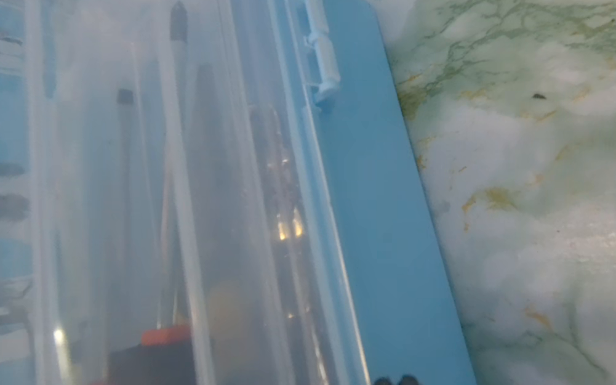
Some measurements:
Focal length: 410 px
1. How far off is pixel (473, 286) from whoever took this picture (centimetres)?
That's 14.1 centimetres.
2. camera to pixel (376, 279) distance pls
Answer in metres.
It's roughly 0.122 metres from the lens.
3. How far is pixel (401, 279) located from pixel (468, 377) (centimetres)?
About 4.2 centimetres.
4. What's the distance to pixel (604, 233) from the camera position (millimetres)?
Its depth is about 111 millimetres.
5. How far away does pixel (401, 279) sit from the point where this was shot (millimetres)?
Maybe 132 millimetres.
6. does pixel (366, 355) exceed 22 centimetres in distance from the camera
No
